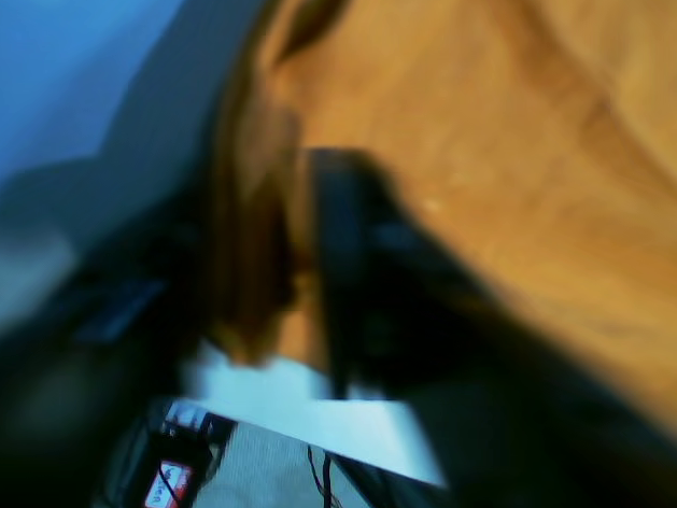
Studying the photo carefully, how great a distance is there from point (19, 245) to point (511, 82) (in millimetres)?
118

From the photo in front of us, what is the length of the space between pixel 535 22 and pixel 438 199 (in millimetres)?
49

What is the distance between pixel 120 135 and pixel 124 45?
0.70 inches

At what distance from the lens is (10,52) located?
103mm

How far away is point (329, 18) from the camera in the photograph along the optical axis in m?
0.117

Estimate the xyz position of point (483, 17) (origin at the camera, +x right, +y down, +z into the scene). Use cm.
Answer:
(3.4, -5.5, 13.8)

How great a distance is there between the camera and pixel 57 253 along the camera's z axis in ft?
0.372

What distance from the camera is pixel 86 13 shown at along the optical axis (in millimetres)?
108

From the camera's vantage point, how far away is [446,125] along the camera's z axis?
0.142m

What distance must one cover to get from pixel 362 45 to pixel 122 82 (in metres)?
0.051

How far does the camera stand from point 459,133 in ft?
0.471

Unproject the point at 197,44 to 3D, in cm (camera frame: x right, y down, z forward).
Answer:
(-2.9, -4.4, 11.7)

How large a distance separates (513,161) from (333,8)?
63 millimetres

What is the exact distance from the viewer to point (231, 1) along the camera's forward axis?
117 mm

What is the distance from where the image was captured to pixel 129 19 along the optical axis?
0.111 meters

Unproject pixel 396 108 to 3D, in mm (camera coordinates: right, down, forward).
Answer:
(13, -34, 136)

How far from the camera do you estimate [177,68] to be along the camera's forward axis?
117mm

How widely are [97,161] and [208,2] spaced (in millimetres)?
40
